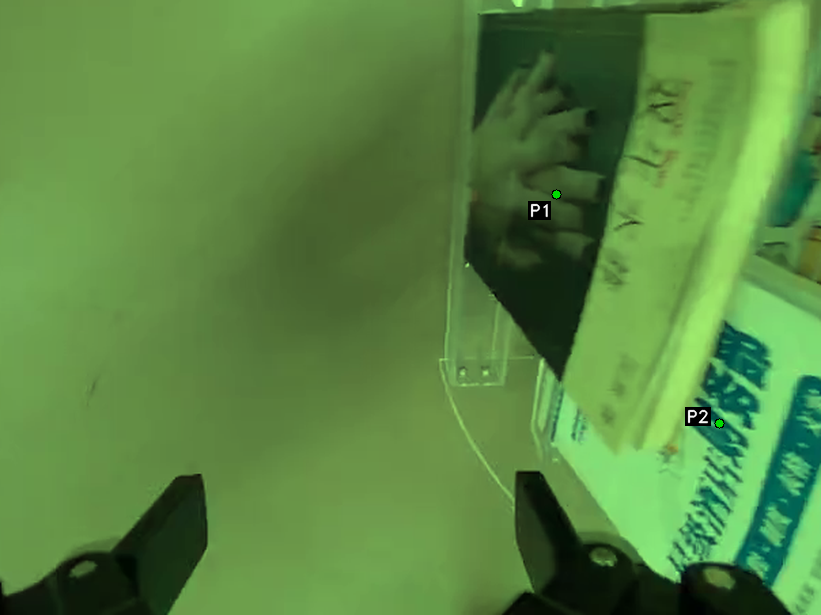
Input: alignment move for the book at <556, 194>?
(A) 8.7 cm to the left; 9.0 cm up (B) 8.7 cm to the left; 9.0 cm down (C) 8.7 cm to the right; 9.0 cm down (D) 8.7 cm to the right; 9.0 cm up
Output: (D)
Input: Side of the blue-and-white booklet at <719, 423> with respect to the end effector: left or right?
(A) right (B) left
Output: (A)
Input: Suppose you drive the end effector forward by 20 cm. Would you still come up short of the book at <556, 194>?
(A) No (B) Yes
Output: (A)
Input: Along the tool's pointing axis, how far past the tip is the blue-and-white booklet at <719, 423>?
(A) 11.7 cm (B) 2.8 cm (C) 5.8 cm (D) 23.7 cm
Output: (C)
